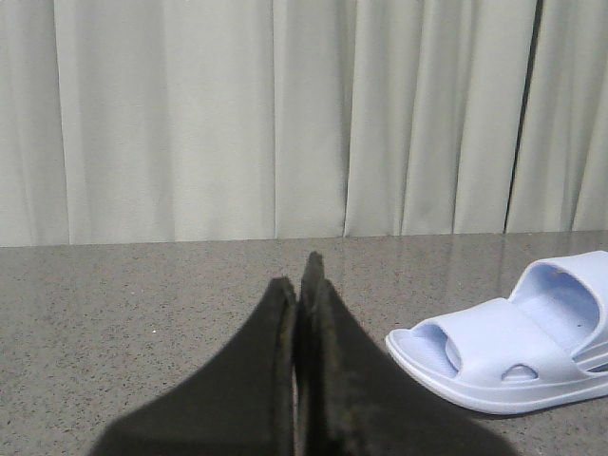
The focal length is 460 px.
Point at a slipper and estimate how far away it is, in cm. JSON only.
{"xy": [526, 351], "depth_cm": 37.9}
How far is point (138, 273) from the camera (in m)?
0.631
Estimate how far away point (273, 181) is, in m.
0.744
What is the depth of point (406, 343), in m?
0.419
